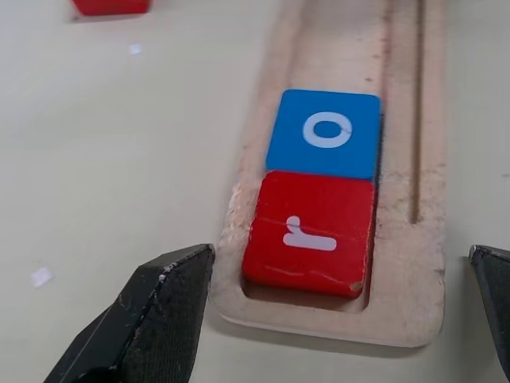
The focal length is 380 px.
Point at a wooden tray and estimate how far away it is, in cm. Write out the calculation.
Pixel: (405, 152)
Edge pixels: (238, 171), (444, 172)
Span in pixels = sqrt((444 - 238)**2 + (172 - 171)**2) = 206 px
Actual span ~ 5.9 cm
Depth = focal length * actual span / span in pixels = 380 * 5.9 / 206 = 10.9 cm
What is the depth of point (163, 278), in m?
0.074
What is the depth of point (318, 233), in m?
0.094
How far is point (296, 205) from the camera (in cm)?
9.8
